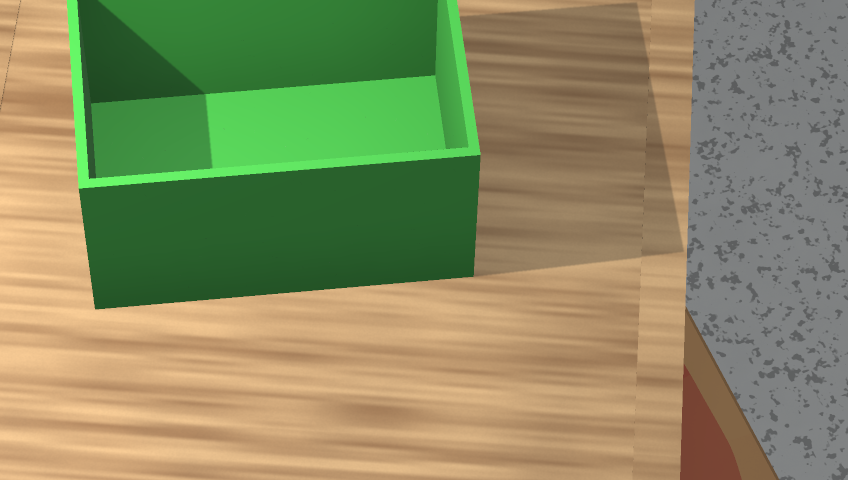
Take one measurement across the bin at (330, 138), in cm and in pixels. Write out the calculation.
Real size ≈ 13.0 cm
Endpoints: (77, 155), (476, 129)
Apparent size = sqrt((476 - 77)^2 + (155 - 129)^2) = 400 px
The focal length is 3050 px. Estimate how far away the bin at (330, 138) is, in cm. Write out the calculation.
Depth = focal length * real size / apparent size = 3050 * 13.0 / 400 = 99.1 cm
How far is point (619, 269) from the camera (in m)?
1.051
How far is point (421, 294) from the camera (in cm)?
104.4
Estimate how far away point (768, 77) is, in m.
2.320
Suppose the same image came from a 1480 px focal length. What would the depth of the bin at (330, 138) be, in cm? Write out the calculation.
Depth = focal length * real size / apparent size = 1480 * 13.0 / 400 = 48.1 cm
